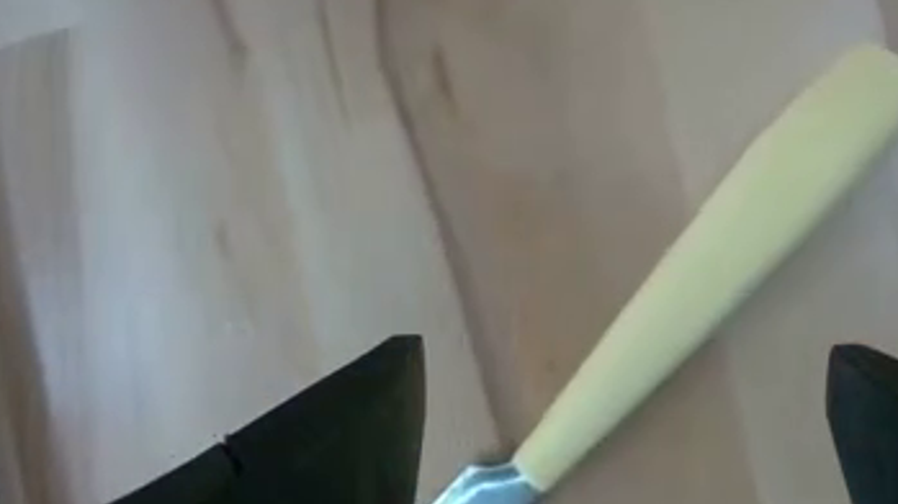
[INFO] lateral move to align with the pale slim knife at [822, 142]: 1.5 inches right
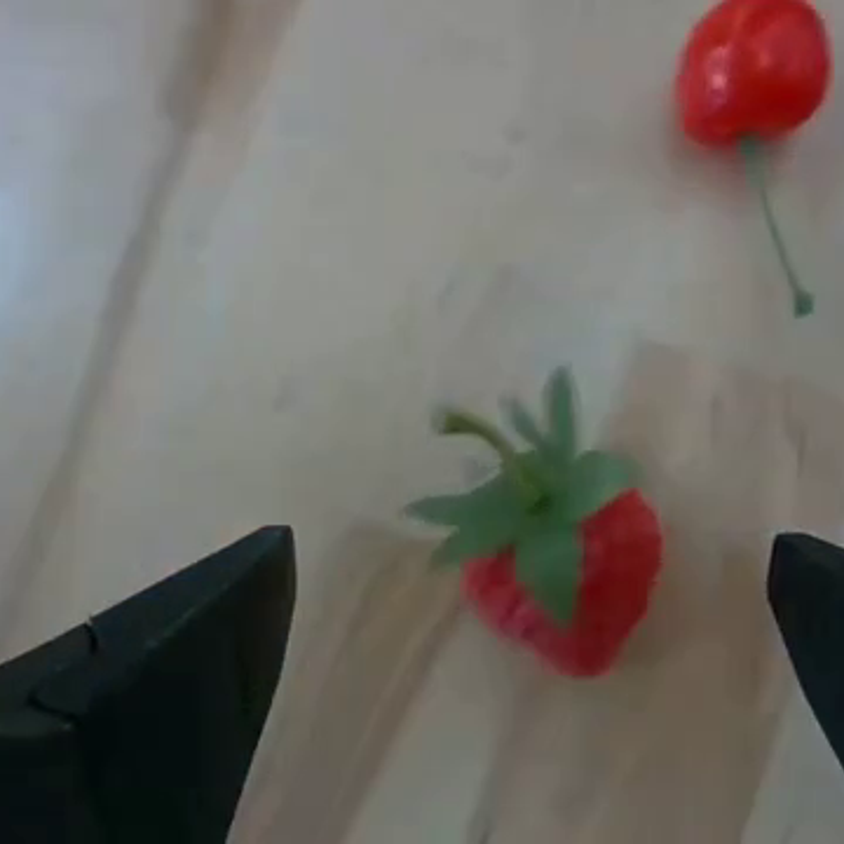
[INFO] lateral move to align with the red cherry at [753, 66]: 1.4 inches right
